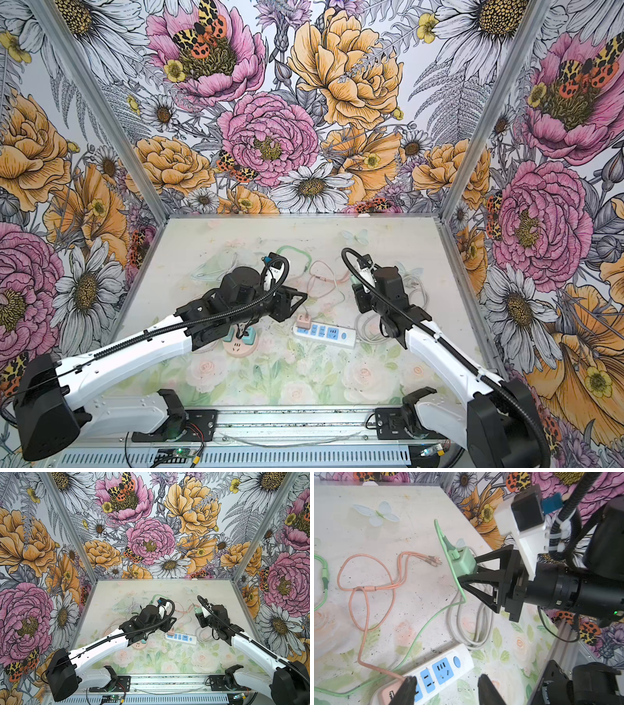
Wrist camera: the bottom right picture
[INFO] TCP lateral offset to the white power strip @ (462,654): 0.032 meters right
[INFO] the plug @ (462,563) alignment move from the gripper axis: 0.025 meters right, then 0.021 meters up
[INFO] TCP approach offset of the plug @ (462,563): 0.172 meters
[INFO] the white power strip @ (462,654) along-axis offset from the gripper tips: 0.174 meters
